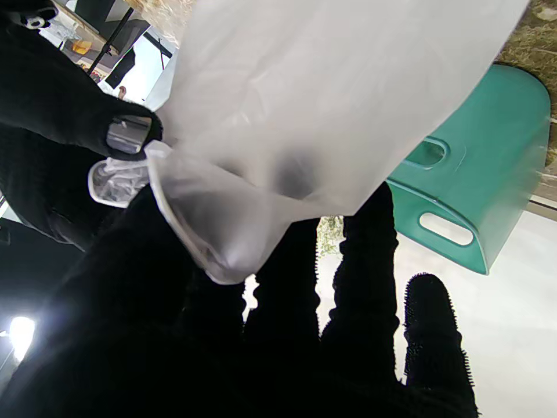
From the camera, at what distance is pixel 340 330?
10.8 cm

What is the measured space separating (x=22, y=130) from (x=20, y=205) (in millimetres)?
36

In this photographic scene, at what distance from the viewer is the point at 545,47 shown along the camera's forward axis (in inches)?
10.12

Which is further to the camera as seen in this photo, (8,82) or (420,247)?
(420,247)

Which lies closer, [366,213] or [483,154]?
[366,213]

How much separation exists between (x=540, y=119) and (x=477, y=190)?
0.306 ft

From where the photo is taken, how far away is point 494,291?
1.741 ft

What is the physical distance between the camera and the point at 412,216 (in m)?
0.51

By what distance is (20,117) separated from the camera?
10.8 centimetres

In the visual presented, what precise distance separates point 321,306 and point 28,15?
664 mm

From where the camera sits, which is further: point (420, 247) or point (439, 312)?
point (420, 247)

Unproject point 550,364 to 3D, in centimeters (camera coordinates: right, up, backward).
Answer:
(38.1, -21.9, -45.4)

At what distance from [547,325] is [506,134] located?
0.37m

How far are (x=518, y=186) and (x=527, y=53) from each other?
4.90 inches

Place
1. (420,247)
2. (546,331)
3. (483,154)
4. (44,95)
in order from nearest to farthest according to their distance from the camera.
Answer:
(44,95), (483,154), (546,331), (420,247)

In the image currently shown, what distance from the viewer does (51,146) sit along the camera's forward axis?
0.13 metres

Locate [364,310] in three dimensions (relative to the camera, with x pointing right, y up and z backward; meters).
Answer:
(0.029, -0.035, -0.110)

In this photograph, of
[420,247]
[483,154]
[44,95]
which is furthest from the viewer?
[420,247]

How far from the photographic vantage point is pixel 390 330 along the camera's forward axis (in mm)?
109

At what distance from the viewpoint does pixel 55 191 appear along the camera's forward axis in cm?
13.8

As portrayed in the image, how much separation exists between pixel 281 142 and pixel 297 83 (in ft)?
0.07

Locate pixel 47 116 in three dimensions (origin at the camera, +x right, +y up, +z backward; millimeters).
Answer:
(-81, 32, -106)

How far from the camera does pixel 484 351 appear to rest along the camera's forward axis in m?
0.51
